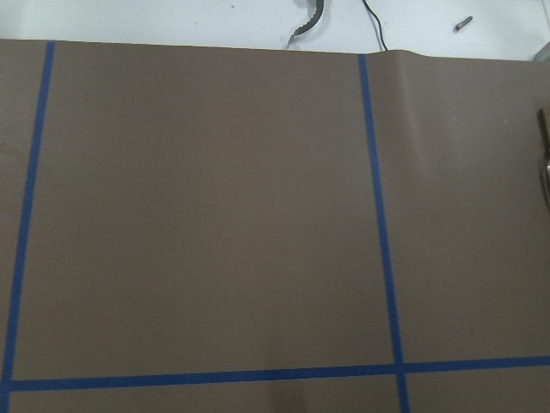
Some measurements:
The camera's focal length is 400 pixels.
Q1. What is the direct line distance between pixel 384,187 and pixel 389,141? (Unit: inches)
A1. 2.5 inches.

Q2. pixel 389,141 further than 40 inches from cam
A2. No.

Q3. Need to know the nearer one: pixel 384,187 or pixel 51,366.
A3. Pixel 51,366.

